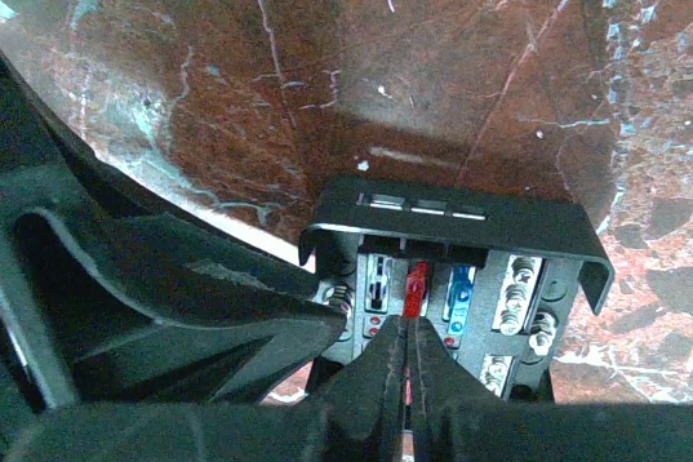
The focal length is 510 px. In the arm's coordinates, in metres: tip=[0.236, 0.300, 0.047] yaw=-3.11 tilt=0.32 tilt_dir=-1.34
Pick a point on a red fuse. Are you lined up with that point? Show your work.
Red fuse: pixel (417, 278)
Going straight down, the gripper lands at: (395, 302)
Gap right in the image ≈ 0.007 m
Gap up in the image ≈ 0.012 m
Image right, in the arm's axes = (cos(yaw), sin(yaw)) = (cos(-3.11), sin(-3.11)) = (-1.000, -0.032)
Image up, in the arm's axes = (-sin(yaw), cos(yaw)) = (0.032, -1.000)
Move = gap right * image right + gap up * image up = 0.007 * (-1.000, -0.032) + 0.012 * (0.032, -1.000) = (-0.007, -0.012) m
Goal = tip + move = (0.236, 0.300) + (-0.007, -0.012) = (0.229, 0.288) m
Length of the move = sqrt((-0.007)^2 + (-0.012)^2) = 0.014 m
Lined up (within 0.02 m)? 0.014 < 0.02, so yes
